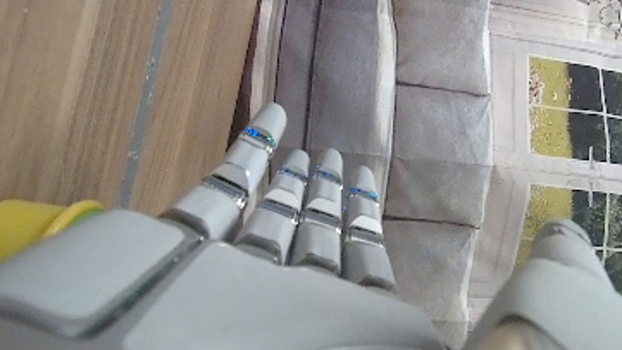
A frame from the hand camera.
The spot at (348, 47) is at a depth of twenty-one inches.
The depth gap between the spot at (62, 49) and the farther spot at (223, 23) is nine inches.
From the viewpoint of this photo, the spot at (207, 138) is eighteen inches away.
